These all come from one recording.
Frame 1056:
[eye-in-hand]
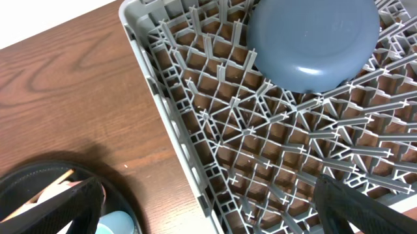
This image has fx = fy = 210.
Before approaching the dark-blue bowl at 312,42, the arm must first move 154 mm right and 42 mm up.
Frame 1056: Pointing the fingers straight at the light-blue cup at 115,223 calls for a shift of 144 mm left and 219 mm down.
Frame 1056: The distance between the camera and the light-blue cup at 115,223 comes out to 328 mm.
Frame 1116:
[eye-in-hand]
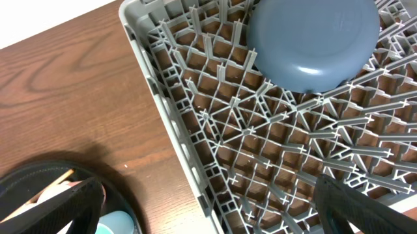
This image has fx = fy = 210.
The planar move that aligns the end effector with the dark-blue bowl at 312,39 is 154 mm right and 46 mm up.
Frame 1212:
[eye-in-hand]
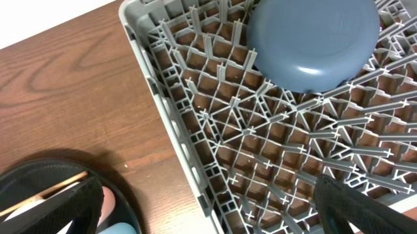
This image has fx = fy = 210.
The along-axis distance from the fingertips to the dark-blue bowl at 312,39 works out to 255 mm.
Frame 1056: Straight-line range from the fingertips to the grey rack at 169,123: 225 mm.
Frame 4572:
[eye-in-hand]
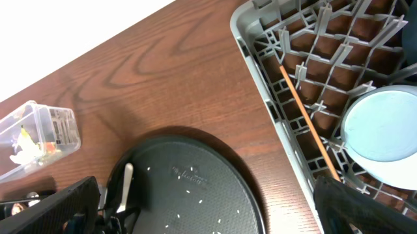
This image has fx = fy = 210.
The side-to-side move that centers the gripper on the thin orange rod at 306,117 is 149 mm right.
